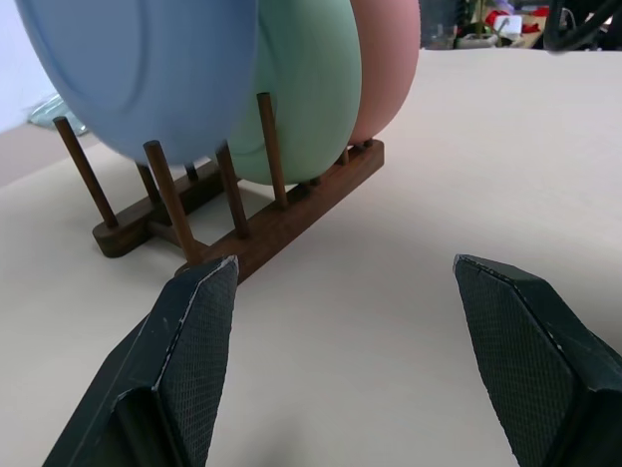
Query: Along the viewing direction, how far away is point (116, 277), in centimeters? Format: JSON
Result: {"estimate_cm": 26}
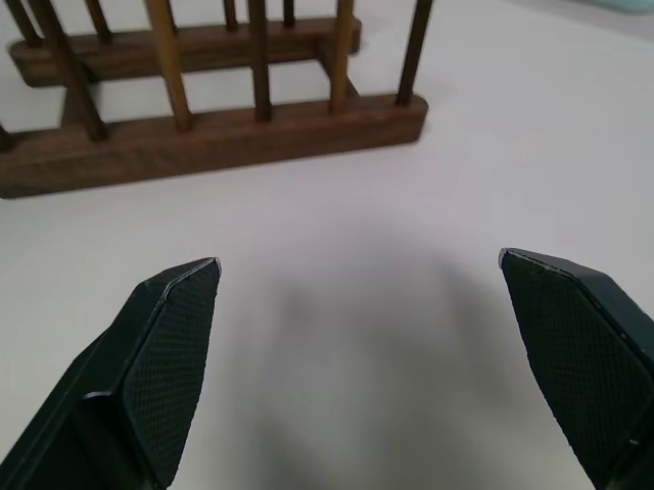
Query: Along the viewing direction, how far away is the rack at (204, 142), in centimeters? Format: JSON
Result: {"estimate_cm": 18}
